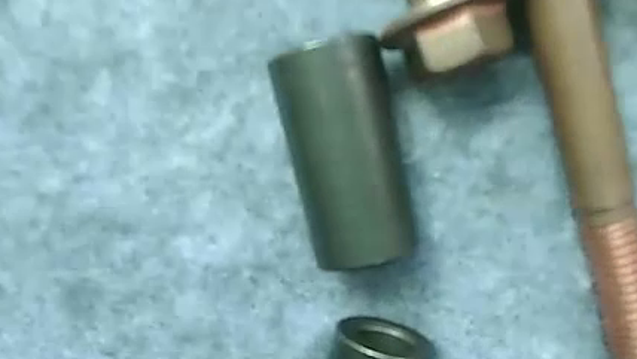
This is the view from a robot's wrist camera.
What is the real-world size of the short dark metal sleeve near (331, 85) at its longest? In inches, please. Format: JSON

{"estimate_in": 1.3}

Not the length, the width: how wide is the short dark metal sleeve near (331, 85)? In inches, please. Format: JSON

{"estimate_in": 0.6}

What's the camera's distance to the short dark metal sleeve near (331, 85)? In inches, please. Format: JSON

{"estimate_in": 3.8}

